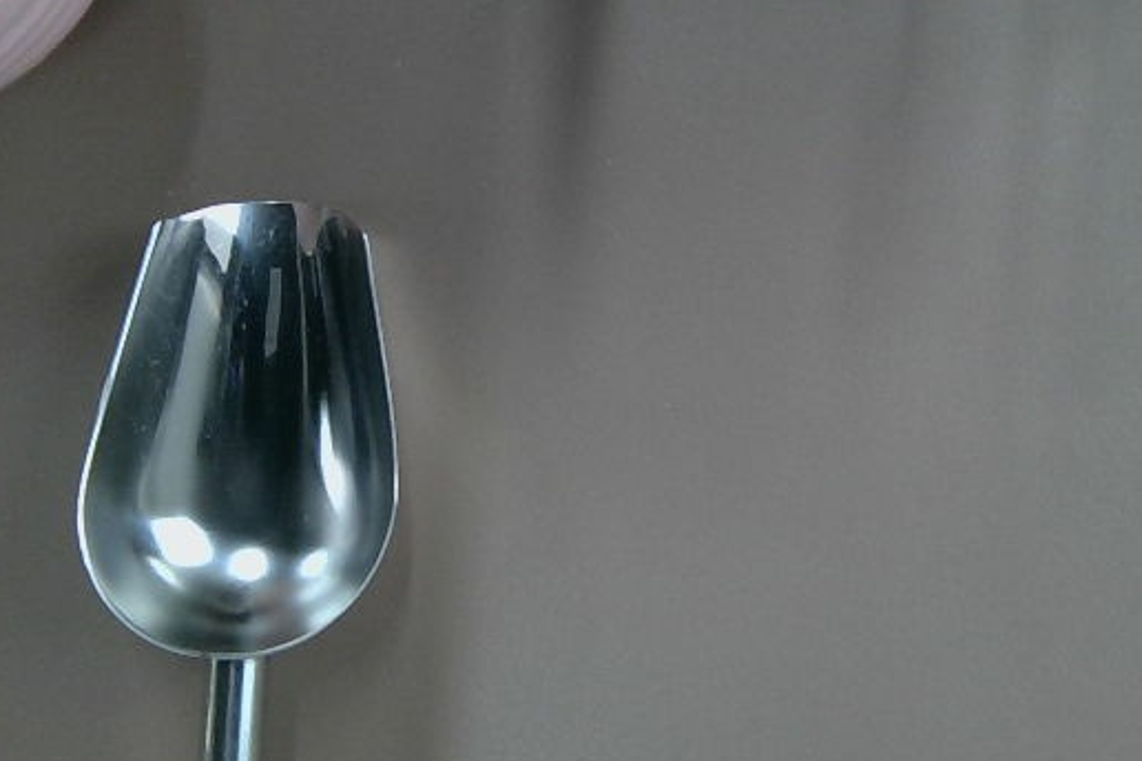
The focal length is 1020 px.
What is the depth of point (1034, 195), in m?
0.358
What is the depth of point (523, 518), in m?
0.358
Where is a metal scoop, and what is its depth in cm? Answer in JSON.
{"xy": [240, 463], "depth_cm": 32.8}
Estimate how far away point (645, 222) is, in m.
0.356
